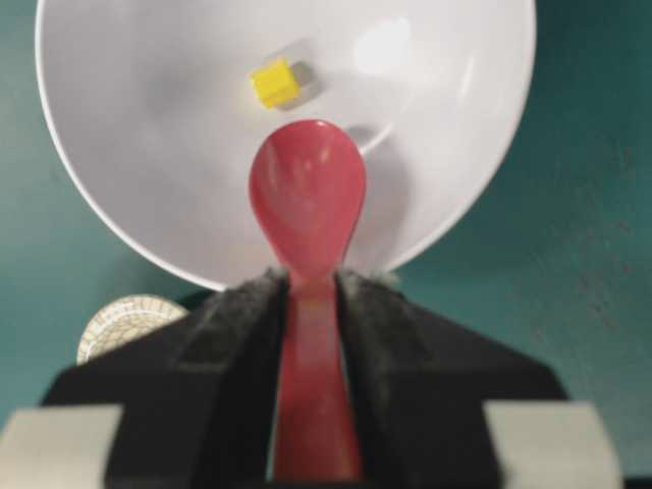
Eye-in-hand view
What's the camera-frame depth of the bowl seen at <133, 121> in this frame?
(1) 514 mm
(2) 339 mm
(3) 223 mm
(3)
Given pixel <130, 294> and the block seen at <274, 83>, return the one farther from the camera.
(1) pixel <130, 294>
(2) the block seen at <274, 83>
(1)
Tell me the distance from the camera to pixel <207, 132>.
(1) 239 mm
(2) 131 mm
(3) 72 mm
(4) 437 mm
(1)
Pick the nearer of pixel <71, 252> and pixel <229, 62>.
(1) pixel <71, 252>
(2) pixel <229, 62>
(2)
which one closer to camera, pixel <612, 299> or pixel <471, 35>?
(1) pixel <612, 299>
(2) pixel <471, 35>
(2)
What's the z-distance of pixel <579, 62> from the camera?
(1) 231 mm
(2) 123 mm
(1)
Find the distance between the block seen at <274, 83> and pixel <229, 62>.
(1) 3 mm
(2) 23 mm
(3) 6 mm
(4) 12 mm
(2)
